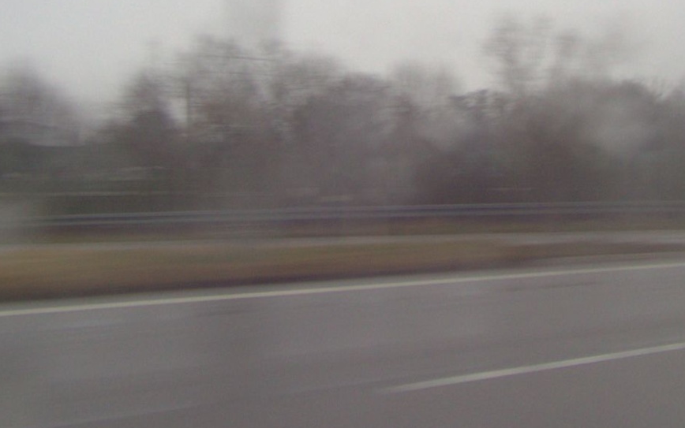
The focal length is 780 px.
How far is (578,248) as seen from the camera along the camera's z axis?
12.7 metres

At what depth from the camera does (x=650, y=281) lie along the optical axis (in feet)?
31.7

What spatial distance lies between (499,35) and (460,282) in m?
30.4

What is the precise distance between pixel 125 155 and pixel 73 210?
2480mm

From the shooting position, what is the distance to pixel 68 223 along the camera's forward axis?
88.1ft

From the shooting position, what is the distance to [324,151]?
27.0 m

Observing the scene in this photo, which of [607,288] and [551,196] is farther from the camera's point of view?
[551,196]

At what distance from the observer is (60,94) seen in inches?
1224

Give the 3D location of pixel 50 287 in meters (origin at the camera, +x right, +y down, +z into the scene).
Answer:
(-3.28, 0.78, 8.98)

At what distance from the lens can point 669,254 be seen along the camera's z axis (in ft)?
41.2

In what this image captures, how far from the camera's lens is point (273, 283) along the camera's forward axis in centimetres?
984

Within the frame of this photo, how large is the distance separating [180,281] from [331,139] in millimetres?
17702

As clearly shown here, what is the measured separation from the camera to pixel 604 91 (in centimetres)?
3792

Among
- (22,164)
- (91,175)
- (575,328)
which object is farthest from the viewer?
(22,164)

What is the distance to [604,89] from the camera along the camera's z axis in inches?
1505

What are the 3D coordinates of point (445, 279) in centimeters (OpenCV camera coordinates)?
(137, 83, 1030)

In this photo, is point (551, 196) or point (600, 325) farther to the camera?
point (551, 196)

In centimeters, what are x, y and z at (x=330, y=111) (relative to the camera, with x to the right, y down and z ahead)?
(-40, -342, 2674)

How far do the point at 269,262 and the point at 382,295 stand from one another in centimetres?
245

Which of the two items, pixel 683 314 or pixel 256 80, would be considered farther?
pixel 256 80

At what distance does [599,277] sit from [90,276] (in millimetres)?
6384

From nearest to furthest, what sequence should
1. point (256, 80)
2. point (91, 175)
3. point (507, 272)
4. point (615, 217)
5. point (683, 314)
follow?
point (683, 314)
point (507, 272)
point (256, 80)
point (615, 217)
point (91, 175)

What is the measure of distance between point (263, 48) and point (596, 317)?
20.4ft
